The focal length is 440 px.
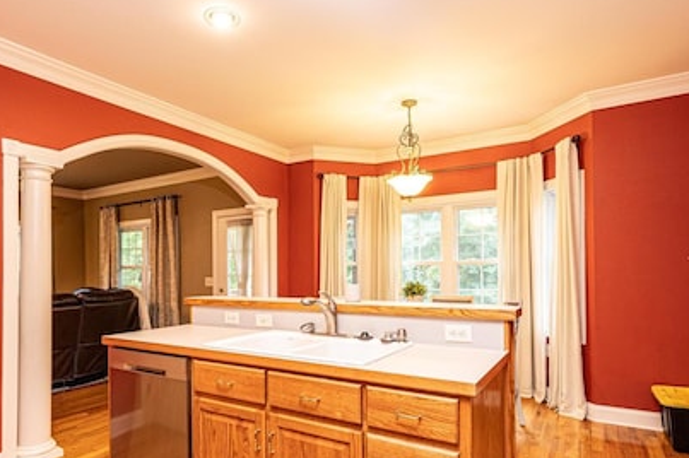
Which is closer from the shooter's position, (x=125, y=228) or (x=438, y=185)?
(x=438, y=185)

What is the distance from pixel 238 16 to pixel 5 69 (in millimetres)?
1529

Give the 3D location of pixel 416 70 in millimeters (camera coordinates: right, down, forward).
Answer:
(488, -1100, 3290)

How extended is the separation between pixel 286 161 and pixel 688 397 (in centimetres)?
421

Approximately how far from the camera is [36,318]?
8.59 ft

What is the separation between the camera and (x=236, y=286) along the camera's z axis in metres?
5.82

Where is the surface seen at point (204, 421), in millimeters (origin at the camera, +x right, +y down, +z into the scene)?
(-611, 836, 1778)

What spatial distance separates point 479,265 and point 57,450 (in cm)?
406

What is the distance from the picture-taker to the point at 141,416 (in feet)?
6.48

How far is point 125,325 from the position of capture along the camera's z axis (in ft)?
16.5

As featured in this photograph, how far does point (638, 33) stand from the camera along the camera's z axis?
2904 mm

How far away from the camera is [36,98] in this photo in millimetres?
2793

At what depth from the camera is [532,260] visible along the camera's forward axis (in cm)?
418

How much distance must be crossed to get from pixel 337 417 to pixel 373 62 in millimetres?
2430

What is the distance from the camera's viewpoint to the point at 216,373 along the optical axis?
1.76 meters

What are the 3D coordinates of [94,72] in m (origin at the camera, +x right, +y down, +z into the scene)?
(-1.77, -1.08, 3.06)

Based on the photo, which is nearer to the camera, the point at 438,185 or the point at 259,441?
the point at 259,441

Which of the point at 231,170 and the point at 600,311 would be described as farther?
the point at 231,170

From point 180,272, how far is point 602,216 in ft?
17.2

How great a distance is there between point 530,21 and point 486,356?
6.61 feet

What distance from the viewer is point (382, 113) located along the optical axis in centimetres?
412

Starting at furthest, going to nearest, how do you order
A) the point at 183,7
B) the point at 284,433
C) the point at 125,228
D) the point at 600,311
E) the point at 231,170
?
the point at 125,228
the point at 231,170
the point at 600,311
the point at 183,7
the point at 284,433

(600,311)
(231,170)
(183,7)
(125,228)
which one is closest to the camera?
(183,7)
